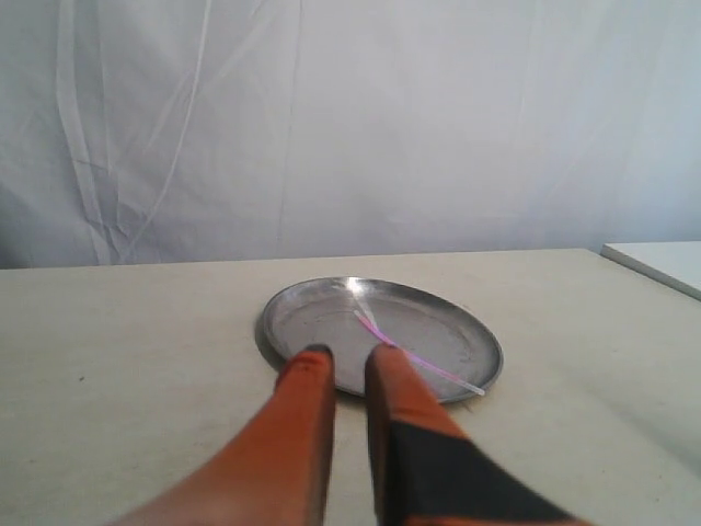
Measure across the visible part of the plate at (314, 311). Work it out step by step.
Physical size: about 25.5 cm
Opposite edges: (263, 328), (500, 347)
Size in the image = sqrt((500 - 263)^2 + (347 - 328)^2) = 238 px
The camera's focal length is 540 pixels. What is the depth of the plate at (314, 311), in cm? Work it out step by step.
Distance = focal length * physical size / size in the image = 540 * 25.5 / 238 = 57.9 cm
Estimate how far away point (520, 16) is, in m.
0.895
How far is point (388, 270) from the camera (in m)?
0.782
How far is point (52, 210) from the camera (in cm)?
72.2
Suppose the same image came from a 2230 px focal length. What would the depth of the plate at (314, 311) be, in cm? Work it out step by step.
Distance = focal length * physical size / size in the image = 2230 * 25.5 / 238 = 238.9 cm
